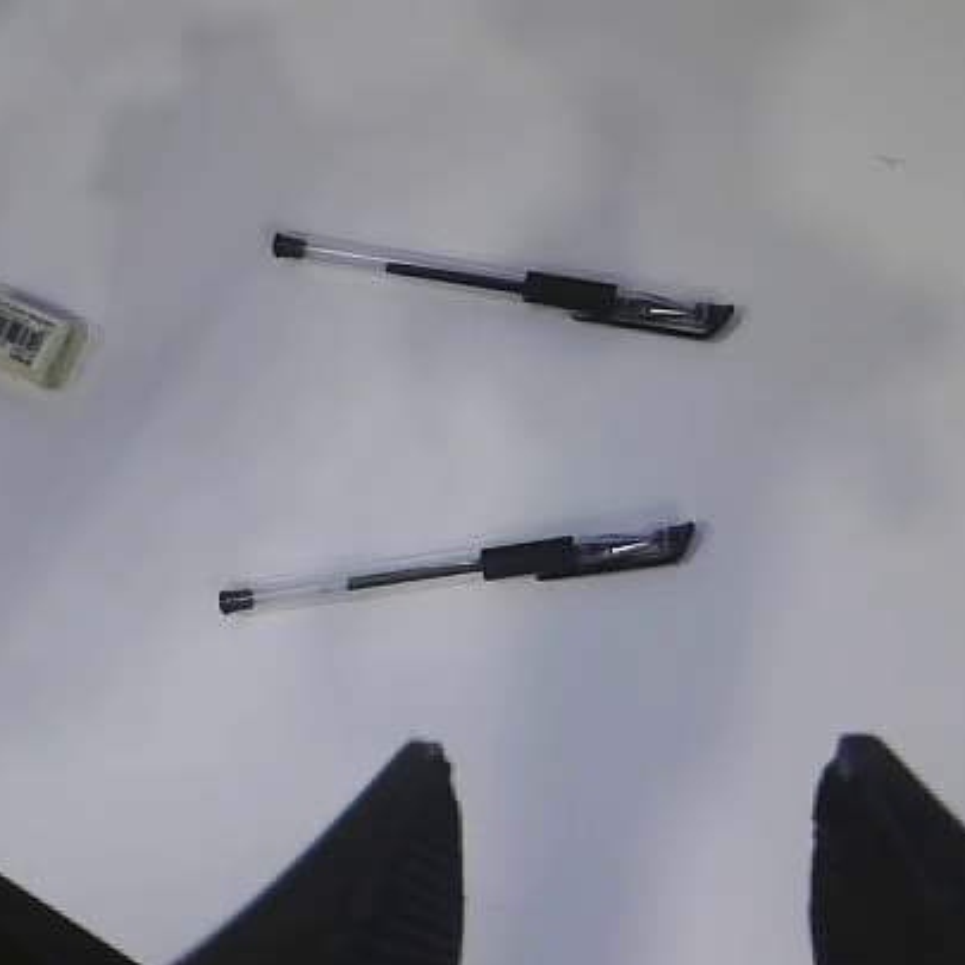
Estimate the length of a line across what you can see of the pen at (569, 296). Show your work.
Physical size ~ 15.2 cm
Edges: (271, 248), (730, 322)
Size in the image = sqrt((730 - 271)**2 + (322 - 248)**2) = 465 px
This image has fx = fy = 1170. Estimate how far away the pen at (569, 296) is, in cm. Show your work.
Depth = focal length * physical size / size in the image = 1170 * 15.2 / 465 = 38.2 cm
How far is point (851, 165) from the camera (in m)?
0.39
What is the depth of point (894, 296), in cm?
38.2
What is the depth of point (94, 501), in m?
0.38
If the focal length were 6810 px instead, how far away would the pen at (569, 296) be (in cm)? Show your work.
Depth = focal length * physical size / size in the image = 6810 * 15.2 / 465 = 222.6 cm
